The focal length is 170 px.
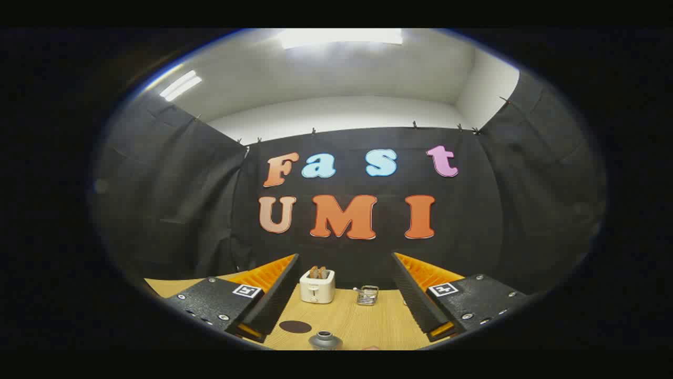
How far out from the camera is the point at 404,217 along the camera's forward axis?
88.5cm

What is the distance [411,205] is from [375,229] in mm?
255

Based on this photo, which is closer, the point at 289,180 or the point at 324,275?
the point at 324,275

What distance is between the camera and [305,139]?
3.853 feet

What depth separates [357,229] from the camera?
91.6 cm

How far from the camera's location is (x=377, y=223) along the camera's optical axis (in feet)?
2.967

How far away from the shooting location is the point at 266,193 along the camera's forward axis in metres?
1.112

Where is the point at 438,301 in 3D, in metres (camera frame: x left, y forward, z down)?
(-0.050, 0.062, 0.062)

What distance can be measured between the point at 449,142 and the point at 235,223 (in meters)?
1.640

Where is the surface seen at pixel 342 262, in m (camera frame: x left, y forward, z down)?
(-0.002, 0.883, 0.415)

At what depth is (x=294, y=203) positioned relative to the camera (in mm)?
1045

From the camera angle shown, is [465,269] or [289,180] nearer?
[465,269]

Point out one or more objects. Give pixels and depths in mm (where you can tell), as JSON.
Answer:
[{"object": "dark round coaster", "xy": [295, 326]}, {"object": "wooden table", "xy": [368, 321], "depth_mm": 491}, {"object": "clear glass cup", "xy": [367, 295]}, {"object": "white toaster", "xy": [317, 286], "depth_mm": 645}, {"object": "bottle", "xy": [325, 340]}]

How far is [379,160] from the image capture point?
3.293 feet

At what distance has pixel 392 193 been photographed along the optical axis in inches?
36.78

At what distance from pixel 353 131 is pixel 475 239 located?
1.122 meters

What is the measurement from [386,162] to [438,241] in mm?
605
